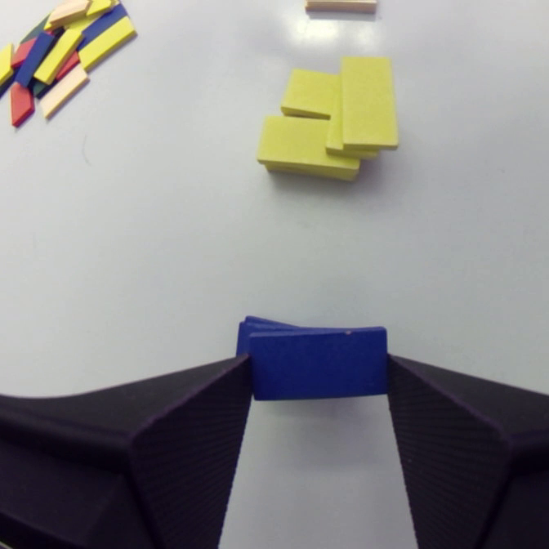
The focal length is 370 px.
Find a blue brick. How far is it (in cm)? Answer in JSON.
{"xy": [317, 361], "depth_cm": 14.0}
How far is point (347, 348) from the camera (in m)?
0.14
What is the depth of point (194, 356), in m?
0.16
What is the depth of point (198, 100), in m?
0.17
